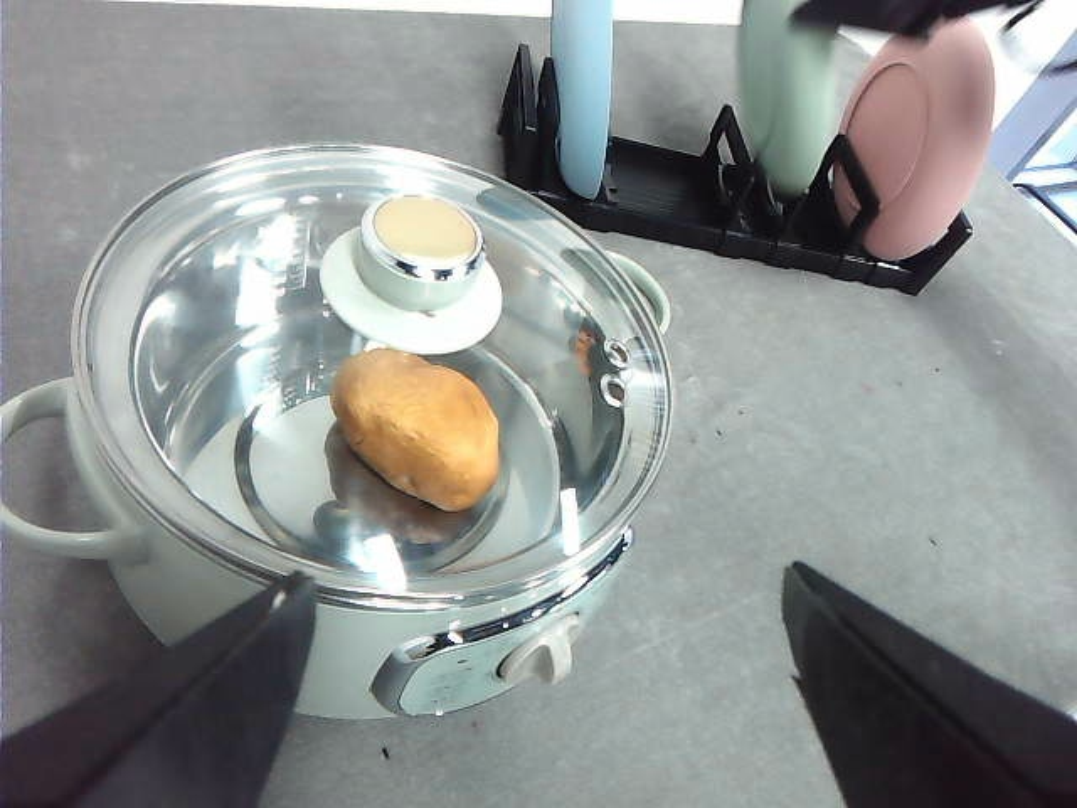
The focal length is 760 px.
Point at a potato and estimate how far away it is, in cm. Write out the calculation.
Pixel: (416, 419)
Edges: (334, 383), (499, 466)
Size in pixels = √((499 - 334)² + (466 - 383)²) = 185 px
Actual size ≈ 8.7 cm
Distance from the camera = focal length · actual size / size in pixels = 760 · 8.7 / 185 = 35.7 cm
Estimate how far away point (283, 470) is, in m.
0.378
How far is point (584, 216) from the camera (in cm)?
63.6
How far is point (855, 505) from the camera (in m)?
0.540
